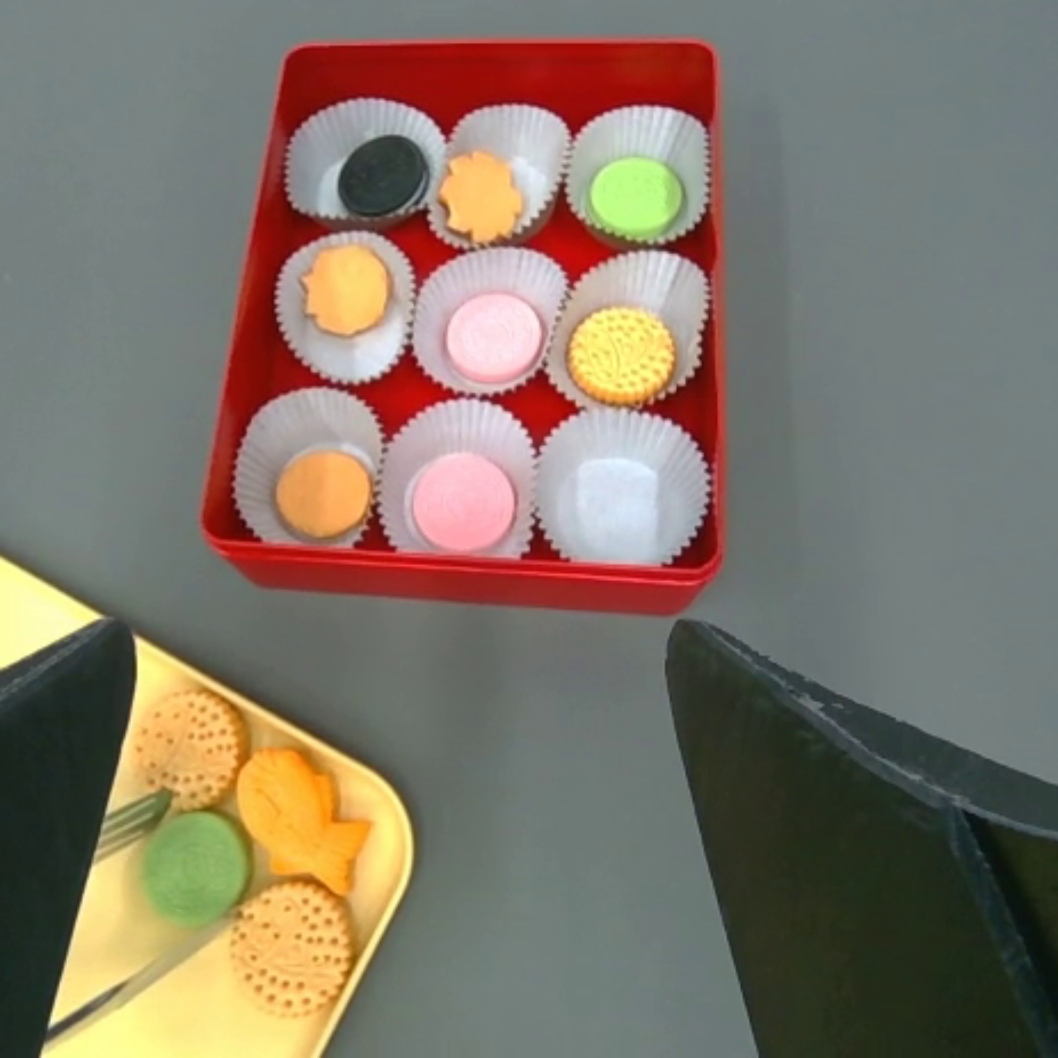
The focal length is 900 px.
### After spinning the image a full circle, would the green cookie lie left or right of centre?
Left

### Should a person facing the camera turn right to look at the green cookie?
Yes

